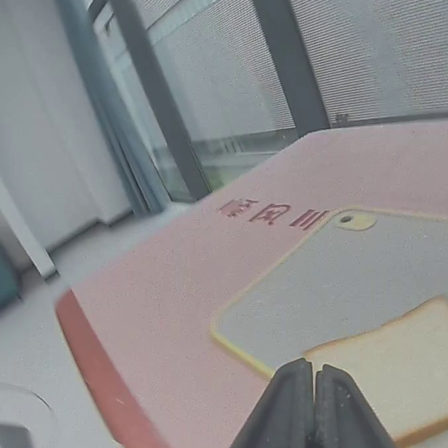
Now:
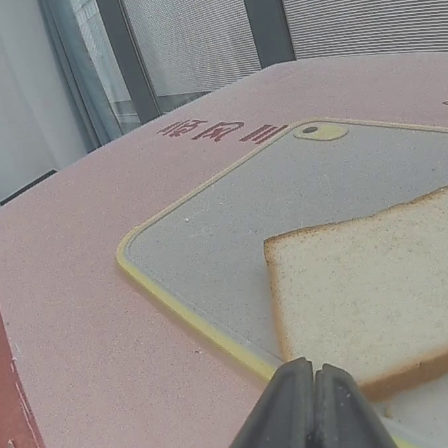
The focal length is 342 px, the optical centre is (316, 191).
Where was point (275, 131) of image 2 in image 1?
[318, 217]
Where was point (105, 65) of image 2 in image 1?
[142, 112]
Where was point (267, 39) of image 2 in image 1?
[293, 83]
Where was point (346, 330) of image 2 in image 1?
[375, 392]
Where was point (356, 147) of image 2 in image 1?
[382, 238]
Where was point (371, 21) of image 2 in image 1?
[391, 58]
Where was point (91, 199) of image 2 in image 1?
[175, 281]
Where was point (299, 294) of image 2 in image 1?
[347, 370]
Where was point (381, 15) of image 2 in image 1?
[400, 52]
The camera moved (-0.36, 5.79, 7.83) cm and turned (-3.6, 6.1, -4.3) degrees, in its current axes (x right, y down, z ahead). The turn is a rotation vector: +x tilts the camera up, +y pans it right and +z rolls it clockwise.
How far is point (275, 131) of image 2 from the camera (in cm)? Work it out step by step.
Match in image 1: (318, 217)
Lens distortion: small
With the camera's turn undone = (318, 217) rotated by (3.6, -6.1, 4.3) degrees = (280, 194)
Disparity in y = 194 - 131 = 63 px
Pixels from centre = 194 - 191 = 3 px
Depth = (focal length * move down - pixels from centre * move ahead) / disparity = (342 * 5.79 - 3 * 7.83) / 63 = (1980.18 - 23.49) / 63 = 1956.69 / 63 = 31.1 cm
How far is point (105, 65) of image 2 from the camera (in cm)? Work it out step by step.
Match in image 1: (142, 112)
Lens distortion: too large to triangulate
Estimated depth ≈ 244.6 cm
